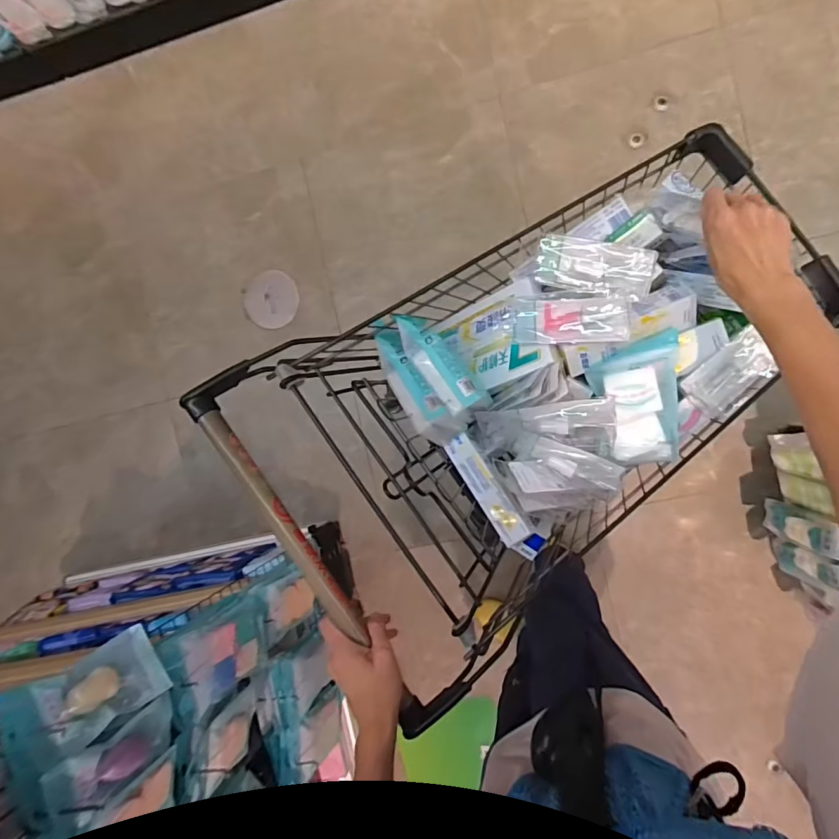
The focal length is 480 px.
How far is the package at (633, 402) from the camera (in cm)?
66.9
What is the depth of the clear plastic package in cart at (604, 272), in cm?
63.3
